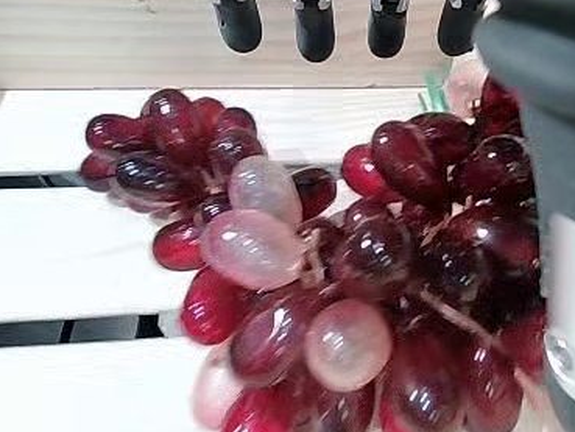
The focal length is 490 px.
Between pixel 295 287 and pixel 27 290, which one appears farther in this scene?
pixel 27 290

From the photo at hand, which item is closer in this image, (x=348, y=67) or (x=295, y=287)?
(x=295, y=287)

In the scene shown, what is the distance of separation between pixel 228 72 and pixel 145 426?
196 mm

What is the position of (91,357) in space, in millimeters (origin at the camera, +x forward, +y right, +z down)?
(188, -69, 50)

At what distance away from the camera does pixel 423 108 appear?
273 millimetres

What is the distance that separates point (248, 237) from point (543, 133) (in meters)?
0.09

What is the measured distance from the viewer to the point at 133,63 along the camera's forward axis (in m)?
0.29

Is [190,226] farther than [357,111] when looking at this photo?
No

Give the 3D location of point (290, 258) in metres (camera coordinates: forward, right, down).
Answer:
(0.143, 0.001, 0.012)

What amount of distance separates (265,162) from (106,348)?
0.09 m

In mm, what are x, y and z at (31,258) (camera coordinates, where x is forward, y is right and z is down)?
(218, -103, 17)

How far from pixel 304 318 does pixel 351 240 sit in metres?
0.03

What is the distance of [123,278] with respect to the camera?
0.681 feet

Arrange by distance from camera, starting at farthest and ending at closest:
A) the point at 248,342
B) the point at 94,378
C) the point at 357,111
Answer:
the point at 357,111 → the point at 94,378 → the point at 248,342

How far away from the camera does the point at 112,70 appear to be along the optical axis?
295mm

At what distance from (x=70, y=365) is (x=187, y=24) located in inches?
7.36

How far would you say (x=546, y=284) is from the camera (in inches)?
3.13

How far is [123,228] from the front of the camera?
0.730 feet

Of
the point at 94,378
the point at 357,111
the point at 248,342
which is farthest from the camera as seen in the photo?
the point at 357,111

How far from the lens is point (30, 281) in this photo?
21.1 cm

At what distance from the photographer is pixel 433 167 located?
0.510 ft

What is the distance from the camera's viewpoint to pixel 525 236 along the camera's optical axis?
131 millimetres
